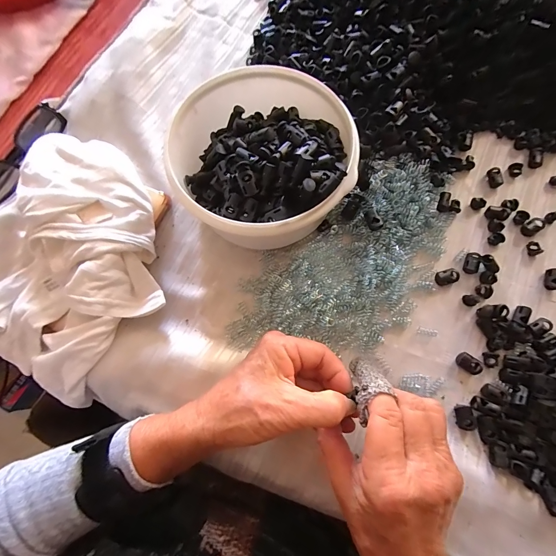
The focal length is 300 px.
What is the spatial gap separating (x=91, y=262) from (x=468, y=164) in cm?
38.1

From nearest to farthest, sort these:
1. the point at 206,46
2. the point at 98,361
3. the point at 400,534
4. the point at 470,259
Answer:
the point at 400,534
the point at 98,361
the point at 470,259
the point at 206,46

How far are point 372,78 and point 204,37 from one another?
231 millimetres

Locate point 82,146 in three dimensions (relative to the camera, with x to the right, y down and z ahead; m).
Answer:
(-0.193, -0.129, 0.299)

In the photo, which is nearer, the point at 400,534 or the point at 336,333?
the point at 400,534

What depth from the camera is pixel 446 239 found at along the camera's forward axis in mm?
305

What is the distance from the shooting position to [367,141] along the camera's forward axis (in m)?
0.30

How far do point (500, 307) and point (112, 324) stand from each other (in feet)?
1.14

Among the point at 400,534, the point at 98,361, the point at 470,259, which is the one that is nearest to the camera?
the point at 400,534

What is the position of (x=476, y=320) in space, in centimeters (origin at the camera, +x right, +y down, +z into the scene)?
(18.7, 4.0, 28.6)

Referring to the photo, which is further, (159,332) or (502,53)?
(502,53)

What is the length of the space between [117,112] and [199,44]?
5.49 inches

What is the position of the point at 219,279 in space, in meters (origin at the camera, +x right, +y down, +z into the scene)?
(-0.058, 0.002, 0.299)

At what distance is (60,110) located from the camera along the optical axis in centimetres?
34.1

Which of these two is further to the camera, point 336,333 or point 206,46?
point 206,46

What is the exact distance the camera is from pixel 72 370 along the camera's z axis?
0.863 feet

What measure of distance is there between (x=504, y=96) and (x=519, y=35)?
5.3cm

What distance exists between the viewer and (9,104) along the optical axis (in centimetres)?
36.4

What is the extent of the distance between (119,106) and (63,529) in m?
0.39

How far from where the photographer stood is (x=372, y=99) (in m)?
0.30

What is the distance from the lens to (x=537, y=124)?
0.33 metres

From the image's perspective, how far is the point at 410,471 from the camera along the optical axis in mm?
177

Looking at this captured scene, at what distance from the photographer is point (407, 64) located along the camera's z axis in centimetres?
29.5
